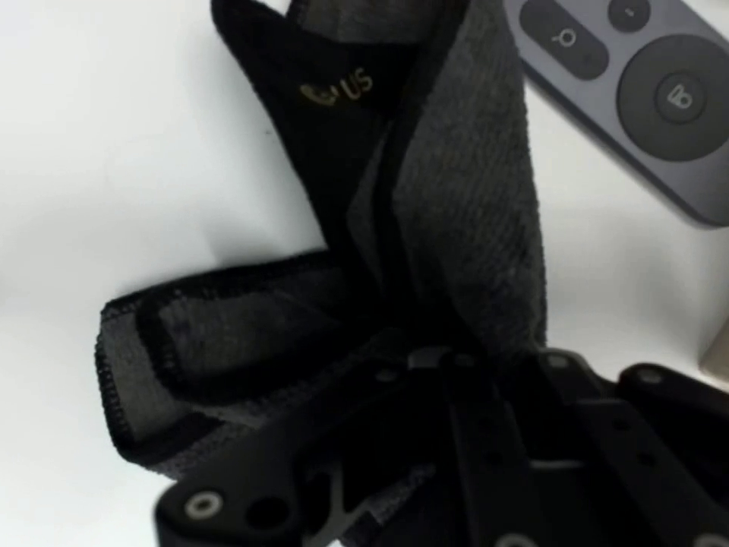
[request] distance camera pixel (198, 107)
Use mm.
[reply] 190 mm
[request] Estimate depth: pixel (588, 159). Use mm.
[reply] 183 mm
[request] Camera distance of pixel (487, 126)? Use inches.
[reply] 4.9 in
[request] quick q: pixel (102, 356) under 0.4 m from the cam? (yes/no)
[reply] yes
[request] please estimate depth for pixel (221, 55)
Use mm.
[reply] 189 mm
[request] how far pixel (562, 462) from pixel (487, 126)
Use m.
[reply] 0.071 m
